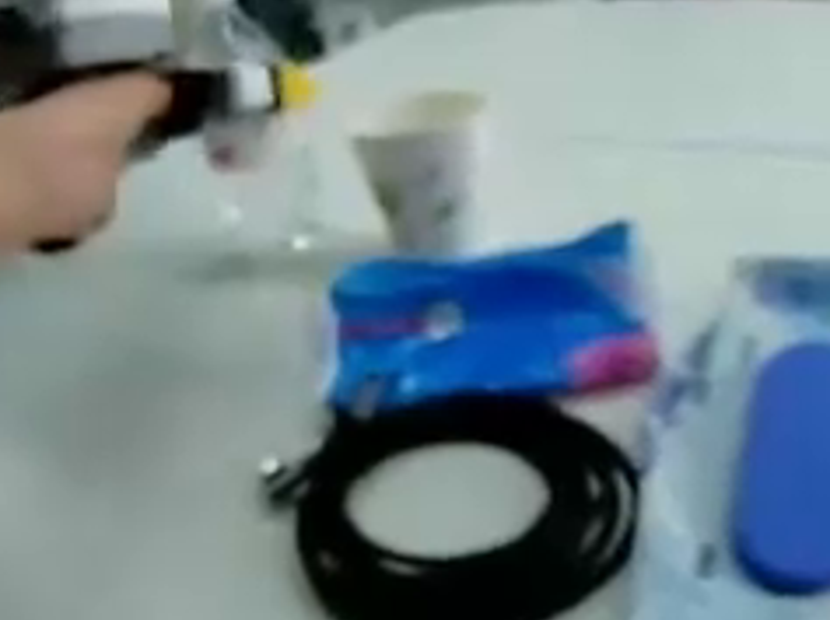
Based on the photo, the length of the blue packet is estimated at 0.128 metres.
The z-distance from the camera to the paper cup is 0.340 metres.
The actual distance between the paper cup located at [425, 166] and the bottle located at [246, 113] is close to 0.091 metres.
